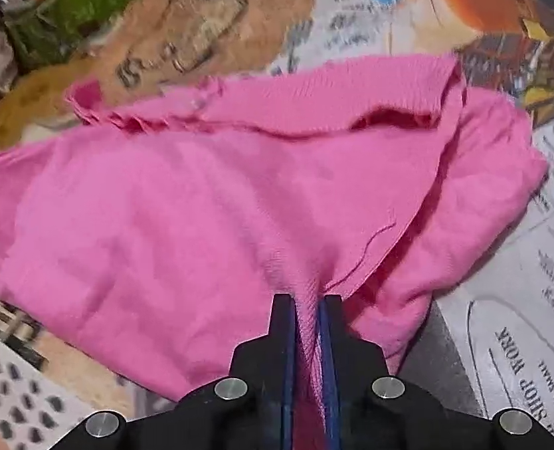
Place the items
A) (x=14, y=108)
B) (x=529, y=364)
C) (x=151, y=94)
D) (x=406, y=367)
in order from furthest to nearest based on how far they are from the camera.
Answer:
(x=14, y=108), (x=151, y=94), (x=406, y=367), (x=529, y=364)

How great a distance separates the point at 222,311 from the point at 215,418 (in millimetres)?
72

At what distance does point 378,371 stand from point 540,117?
173 millimetres

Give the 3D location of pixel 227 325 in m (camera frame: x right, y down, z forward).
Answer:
(-0.017, 0.035, 0.141)

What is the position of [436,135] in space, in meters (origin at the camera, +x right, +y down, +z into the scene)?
(0.074, -0.041, 0.178)

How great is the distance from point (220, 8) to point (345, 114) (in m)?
0.421

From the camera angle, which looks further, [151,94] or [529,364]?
[151,94]

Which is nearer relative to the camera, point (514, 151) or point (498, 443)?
point (498, 443)

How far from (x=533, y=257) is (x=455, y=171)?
5.2 centimetres

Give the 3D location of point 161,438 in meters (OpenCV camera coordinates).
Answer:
(-0.022, 0.040, 0.068)

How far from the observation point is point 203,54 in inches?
18.91

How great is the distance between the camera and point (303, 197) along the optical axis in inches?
6.91

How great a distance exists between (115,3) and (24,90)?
2.468 ft

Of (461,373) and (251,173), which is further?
(251,173)

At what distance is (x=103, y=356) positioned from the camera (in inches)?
6.50

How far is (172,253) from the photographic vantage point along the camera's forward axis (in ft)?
0.557

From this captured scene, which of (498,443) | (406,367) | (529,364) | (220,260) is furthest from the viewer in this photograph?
(220,260)

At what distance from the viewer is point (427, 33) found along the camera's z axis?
1.156 ft

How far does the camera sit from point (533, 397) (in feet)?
0.346

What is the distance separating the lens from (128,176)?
8.12 inches

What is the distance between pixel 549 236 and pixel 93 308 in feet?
0.654

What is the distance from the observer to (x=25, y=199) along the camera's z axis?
0.794 feet

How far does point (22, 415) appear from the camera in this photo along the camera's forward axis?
161 mm
